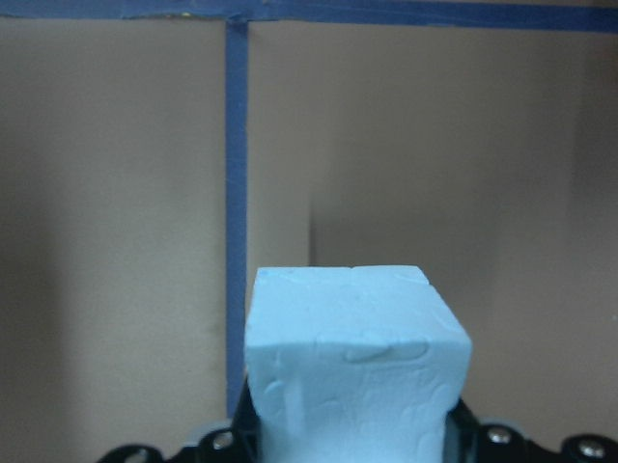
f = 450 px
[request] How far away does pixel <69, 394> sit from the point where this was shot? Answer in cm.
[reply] Depth: 22.9 cm.
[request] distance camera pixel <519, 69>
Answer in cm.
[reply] The depth is 19.3 cm.
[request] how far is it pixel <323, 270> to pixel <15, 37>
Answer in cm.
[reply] About 17.1 cm.
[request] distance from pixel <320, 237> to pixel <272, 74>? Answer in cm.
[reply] Roughly 7.6 cm.
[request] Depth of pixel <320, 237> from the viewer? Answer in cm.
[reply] Roughly 20.9 cm from the viewpoint.
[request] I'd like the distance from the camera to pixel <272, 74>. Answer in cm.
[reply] Maybe 19.6 cm.
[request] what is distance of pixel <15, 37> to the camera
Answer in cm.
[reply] Somewhere near 19.6 cm.
